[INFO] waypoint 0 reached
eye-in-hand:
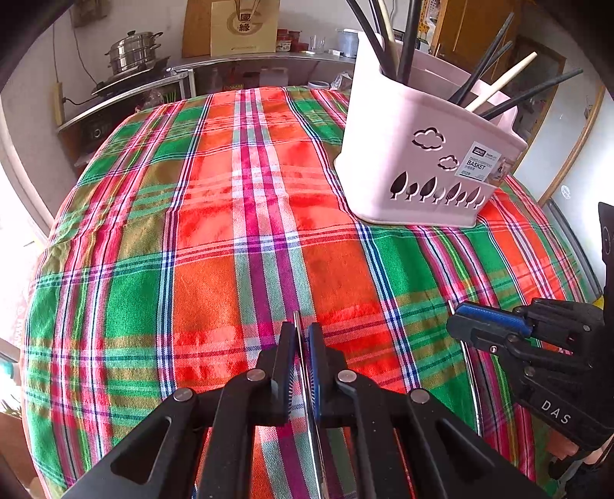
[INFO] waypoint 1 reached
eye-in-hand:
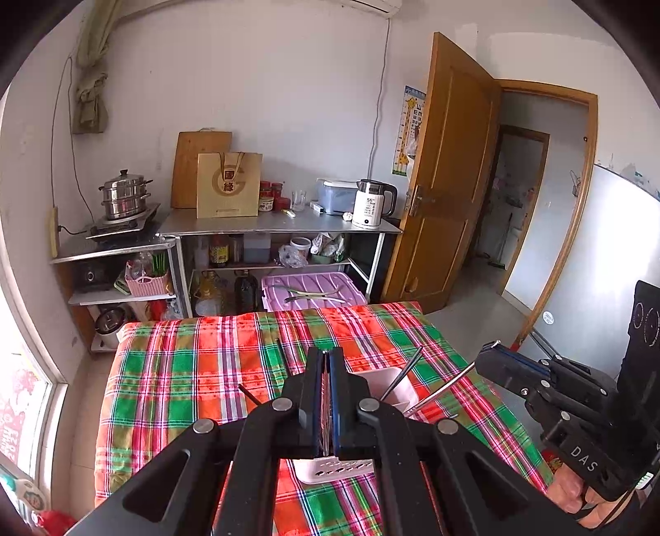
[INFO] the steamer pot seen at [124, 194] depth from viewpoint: 82 cm.
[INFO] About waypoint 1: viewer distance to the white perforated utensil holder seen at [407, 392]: 30 cm.
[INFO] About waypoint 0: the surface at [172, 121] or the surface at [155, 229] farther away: The surface at [172, 121].
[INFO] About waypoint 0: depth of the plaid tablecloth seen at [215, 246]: 15 cm.
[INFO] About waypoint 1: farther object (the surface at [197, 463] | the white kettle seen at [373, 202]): The white kettle seen at [373, 202].
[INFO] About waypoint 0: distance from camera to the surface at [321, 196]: 18 cm.
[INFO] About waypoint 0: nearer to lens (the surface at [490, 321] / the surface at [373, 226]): The surface at [490, 321].
